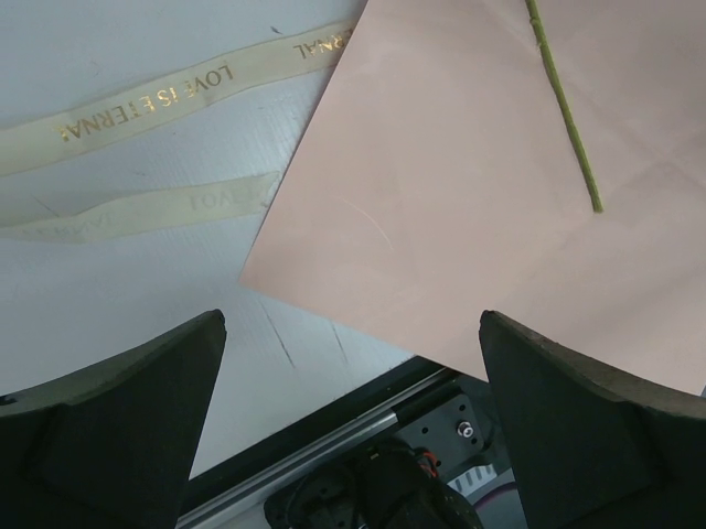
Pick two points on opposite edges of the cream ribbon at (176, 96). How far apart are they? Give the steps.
Real span ≈ 2.5 cm
Edge pixels: (169, 75), (183, 115)
Apparent span = √((183 − 169)² + (115 − 75)²) = 42 px
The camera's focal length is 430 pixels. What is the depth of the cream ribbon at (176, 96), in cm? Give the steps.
Distance = focal length × real span ÷ apparent span = 430 × 2.5 ÷ 42 = 25.6 cm
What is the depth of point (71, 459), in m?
0.070
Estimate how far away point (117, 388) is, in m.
0.083
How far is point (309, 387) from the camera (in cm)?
34.1
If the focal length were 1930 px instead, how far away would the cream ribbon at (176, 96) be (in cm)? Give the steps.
Distance = focal length × real span ÷ apparent span = 1930 × 2.5 ÷ 42 = 114.9 cm
